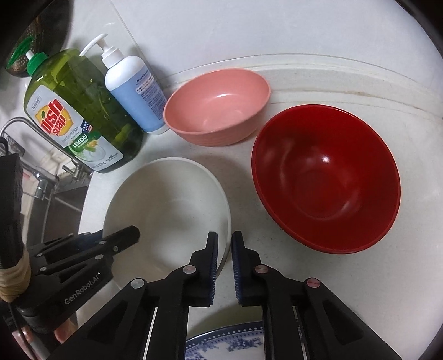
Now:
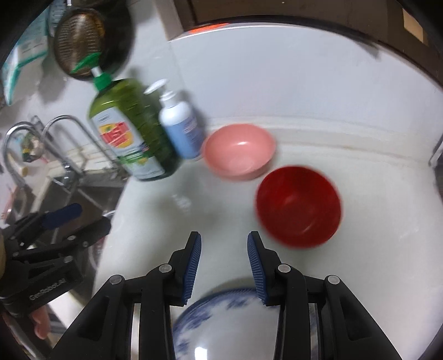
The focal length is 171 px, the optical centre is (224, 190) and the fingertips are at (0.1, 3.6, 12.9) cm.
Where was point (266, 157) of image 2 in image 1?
[257, 105]
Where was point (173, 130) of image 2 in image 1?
[122, 92]
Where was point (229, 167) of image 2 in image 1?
[206, 128]
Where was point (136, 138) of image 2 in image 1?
[74, 116]
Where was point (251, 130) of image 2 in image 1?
[231, 76]
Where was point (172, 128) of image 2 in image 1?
[120, 90]
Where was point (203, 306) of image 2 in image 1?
[192, 348]
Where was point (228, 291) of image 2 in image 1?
[225, 330]
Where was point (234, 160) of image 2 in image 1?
[212, 118]
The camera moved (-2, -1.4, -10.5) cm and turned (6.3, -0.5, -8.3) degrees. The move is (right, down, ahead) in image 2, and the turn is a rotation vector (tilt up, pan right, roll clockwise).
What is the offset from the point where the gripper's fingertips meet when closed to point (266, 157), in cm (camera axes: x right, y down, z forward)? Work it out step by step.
In image 1: (257, 105)
Lens distortion: too large to triangulate
Depth: about 29.8 cm
Right of the camera: about 7.5 cm
Down from the camera: about -5.9 cm
Offset = (right, down, depth) - fingertips = (7.5, -5.9, 29.8) - (0.1, 3.6, 12.9) = (7.4, -9.5, 16.9) cm
Between the fingers? no
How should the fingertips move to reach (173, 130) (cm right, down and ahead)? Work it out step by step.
In image 1: (122, 92)
Lens distortion: too large to triangulate
Depth: about 28.1 cm
Right of the camera: about -9.0 cm
Down from the camera: about -10.7 cm
Offset = (right, down, depth) - fingertips = (-9.0, -10.7, 28.1) - (0.1, 3.6, 12.9) = (-9.1, -14.3, 15.2) cm
Between the fingers? no
